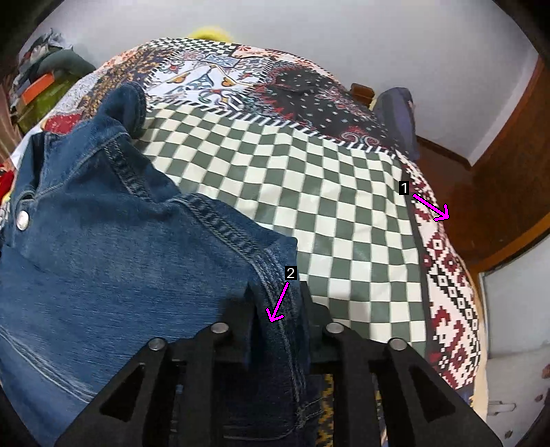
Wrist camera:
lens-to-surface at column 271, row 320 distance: 94 millimetres
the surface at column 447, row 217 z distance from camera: 930 millimetres
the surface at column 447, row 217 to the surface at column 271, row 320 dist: 1296 millimetres
